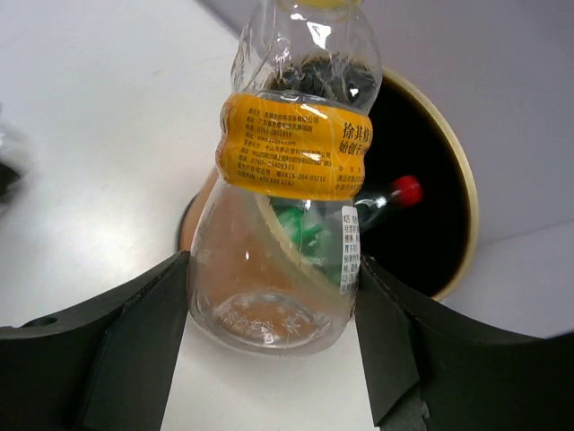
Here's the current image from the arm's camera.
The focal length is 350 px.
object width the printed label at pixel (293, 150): 30 mm
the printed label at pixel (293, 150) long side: 49 mm
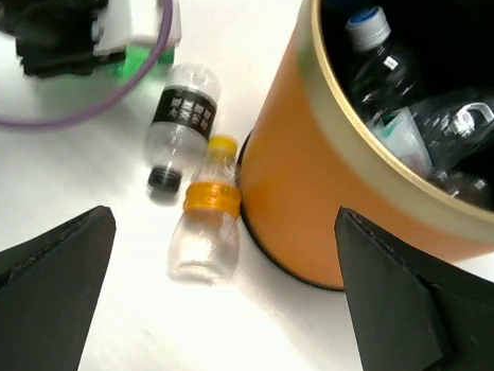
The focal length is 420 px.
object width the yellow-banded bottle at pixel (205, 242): 53 mm
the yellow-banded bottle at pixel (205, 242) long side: 130 mm
